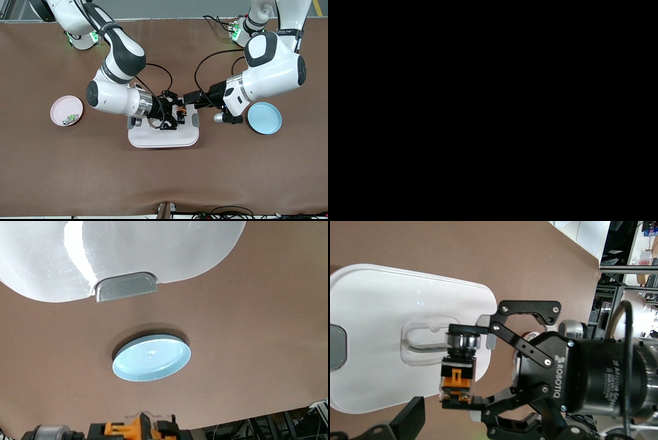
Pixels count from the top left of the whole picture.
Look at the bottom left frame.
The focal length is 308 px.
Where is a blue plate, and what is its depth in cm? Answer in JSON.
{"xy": [151, 358], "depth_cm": 72.5}
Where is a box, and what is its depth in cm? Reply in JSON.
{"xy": [189, 226], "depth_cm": 26.6}
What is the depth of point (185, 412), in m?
1.078
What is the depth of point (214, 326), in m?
0.672
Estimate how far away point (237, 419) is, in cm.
124.7
